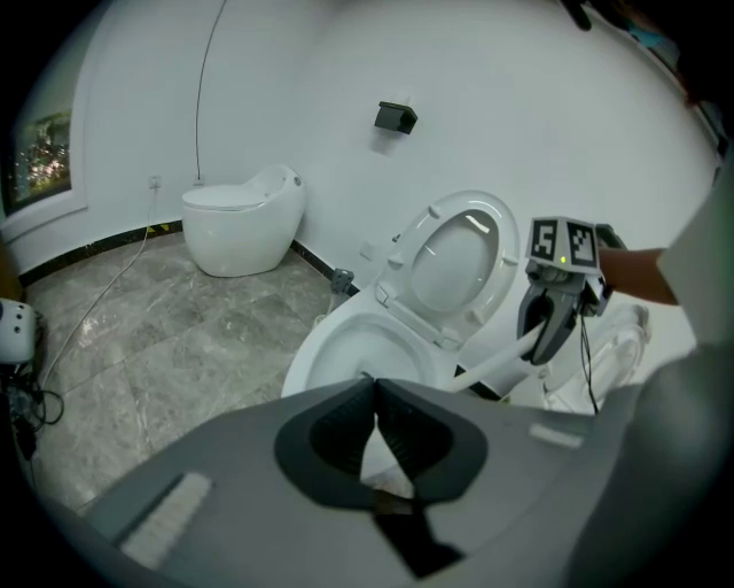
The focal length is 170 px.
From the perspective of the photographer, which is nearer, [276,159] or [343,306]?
[343,306]

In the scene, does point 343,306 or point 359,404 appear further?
point 343,306

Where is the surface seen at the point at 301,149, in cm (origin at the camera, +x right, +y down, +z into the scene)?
(-51.2, -103.1, 98.6)

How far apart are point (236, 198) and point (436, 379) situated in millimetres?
1110

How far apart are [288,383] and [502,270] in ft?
1.872

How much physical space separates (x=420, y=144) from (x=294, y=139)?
3.162 feet

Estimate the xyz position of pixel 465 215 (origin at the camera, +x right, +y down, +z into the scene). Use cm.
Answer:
(26.9, -22.6, 44.4)

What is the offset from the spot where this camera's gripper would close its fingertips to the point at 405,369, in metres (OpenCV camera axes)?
(0.102, 0.199, 0.431)

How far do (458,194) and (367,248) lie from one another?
2.100 feet

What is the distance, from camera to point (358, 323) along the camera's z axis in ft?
1.659

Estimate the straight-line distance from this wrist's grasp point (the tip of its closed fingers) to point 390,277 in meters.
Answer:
0.445

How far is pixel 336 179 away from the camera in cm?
95.7

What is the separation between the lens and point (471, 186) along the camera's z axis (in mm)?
644

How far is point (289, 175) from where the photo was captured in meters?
0.764

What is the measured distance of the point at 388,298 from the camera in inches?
21.10

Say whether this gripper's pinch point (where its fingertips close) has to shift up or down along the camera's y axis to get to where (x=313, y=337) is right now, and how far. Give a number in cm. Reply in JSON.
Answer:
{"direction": "down", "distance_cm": 4.2}

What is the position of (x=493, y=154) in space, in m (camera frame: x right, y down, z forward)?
(0.530, -0.605, 0.541)

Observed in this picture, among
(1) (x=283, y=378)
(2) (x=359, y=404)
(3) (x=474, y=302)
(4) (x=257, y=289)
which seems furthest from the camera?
(4) (x=257, y=289)

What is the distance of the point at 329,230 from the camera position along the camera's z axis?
1.107 m

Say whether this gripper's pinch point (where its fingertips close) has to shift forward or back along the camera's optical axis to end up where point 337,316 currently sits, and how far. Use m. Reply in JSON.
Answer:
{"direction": "forward", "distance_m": 0.328}

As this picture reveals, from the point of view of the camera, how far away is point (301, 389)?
261 mm

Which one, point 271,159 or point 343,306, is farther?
point 271,159

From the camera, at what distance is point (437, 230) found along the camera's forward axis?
0.472 m

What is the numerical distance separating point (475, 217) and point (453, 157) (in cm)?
45.2

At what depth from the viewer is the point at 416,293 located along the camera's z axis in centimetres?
52.6

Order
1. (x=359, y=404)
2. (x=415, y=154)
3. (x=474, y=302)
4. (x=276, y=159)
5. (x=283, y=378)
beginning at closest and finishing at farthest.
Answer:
(x=359, y=404) < (x=474, y=302) < (x=283, y=378) < (x=415, y=154) < (x=276, y=159)

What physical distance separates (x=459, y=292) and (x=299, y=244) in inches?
47.20
